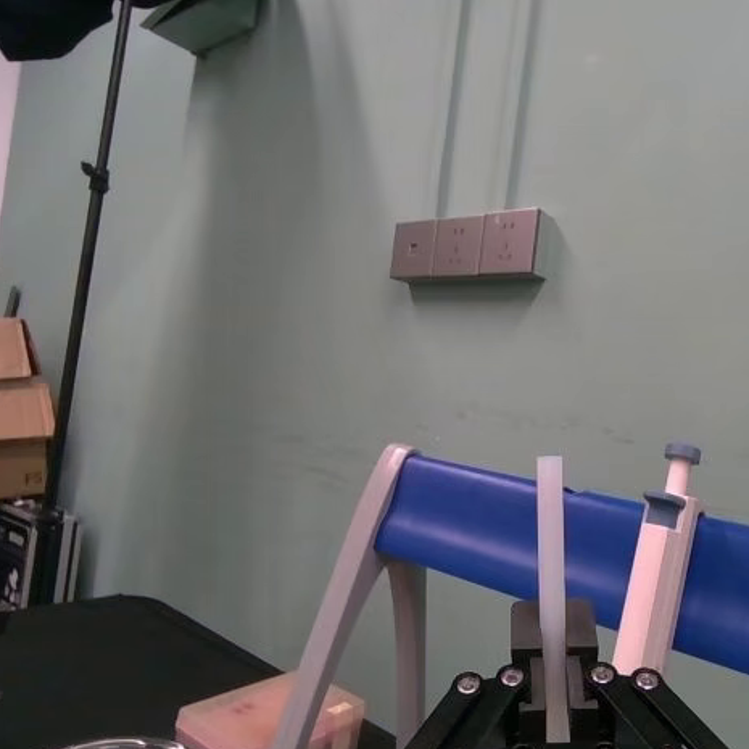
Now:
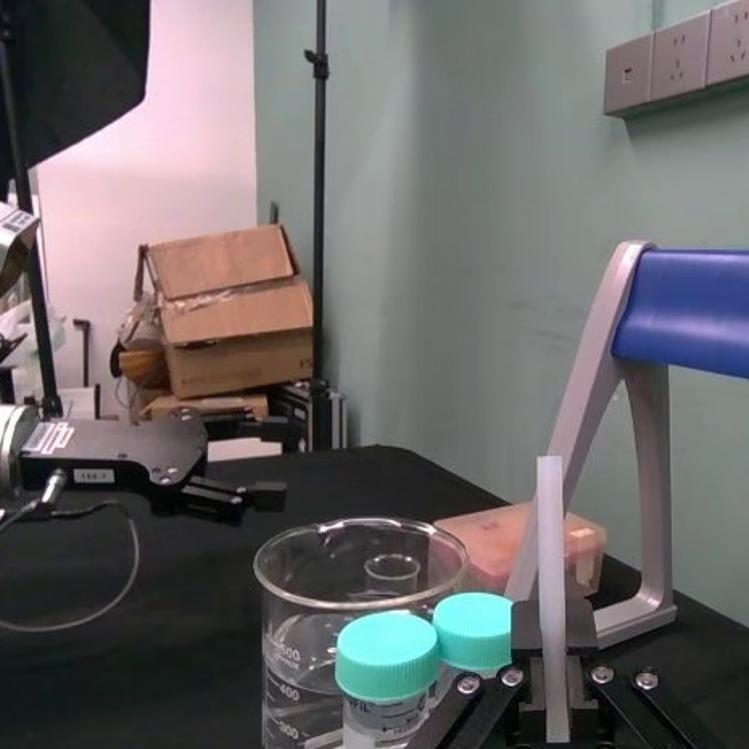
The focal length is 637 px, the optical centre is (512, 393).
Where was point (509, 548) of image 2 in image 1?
[263, 736]
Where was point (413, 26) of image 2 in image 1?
[209, 151]
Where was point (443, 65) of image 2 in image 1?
[237, 195]
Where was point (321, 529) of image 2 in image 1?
out of view
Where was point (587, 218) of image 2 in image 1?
[369, 366]
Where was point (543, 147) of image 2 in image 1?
[332, 293]
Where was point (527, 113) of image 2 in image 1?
[318, 259]
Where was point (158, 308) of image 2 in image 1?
out of view
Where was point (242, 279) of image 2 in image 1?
out of view
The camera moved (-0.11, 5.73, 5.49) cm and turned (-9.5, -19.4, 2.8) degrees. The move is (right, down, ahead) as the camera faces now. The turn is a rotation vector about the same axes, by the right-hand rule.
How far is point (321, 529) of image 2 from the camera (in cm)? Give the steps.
Same point in image 1: out of view, so can't triangulate
Depth by eye ≈ 32.0 cm
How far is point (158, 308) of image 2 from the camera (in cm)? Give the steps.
Same point in image 1: out of view, so can't triangulate
Depth by eye ≈ 172.4 cm
